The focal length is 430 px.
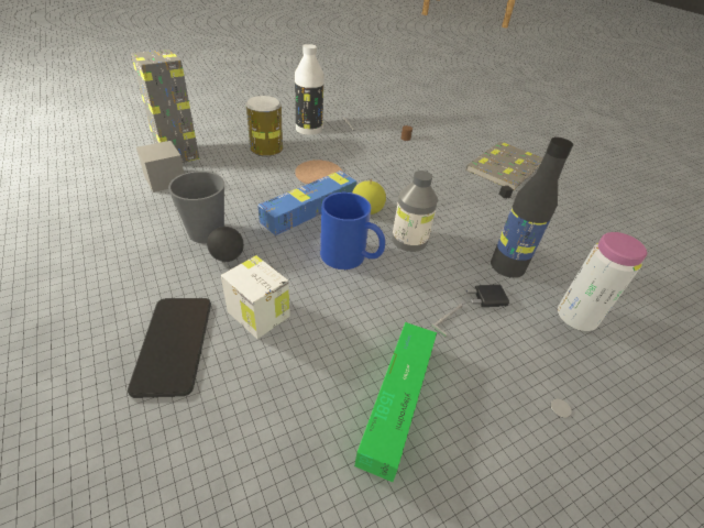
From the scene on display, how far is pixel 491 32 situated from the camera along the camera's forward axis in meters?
1.899

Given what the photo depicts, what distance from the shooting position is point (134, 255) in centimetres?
68.9

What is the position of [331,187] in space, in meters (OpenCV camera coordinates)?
(-0.038, -0.144, 0.806)

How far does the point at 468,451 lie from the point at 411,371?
0.109m

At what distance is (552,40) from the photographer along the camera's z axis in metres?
1.879

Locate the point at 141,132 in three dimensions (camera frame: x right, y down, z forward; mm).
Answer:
(-489, -305, 991)

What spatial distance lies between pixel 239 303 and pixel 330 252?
0.178 metres

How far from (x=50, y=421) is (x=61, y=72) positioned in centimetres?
114.3

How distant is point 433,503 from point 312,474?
13.1 centimetres

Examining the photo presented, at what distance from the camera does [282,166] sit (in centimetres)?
92.6

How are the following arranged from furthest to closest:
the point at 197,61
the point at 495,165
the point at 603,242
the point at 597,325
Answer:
the point at 197,61, the point at 495,165, the point at 597,325, the point at 603,242

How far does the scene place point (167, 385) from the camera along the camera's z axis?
1.696ft

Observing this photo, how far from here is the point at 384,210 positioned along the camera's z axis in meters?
0.833

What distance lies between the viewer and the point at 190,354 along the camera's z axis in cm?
55.1

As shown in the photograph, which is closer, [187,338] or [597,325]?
[187,338]

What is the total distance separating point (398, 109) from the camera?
1199 millimetres

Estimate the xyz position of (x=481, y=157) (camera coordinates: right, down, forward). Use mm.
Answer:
(301, -247, 994)

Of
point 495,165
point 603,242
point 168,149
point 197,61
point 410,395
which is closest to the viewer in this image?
point 410,395

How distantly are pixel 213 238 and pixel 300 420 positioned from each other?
1.024ft

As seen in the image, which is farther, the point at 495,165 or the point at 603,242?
the point at 495,165

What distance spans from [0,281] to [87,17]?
146.9 cm

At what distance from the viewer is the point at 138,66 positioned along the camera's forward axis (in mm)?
780
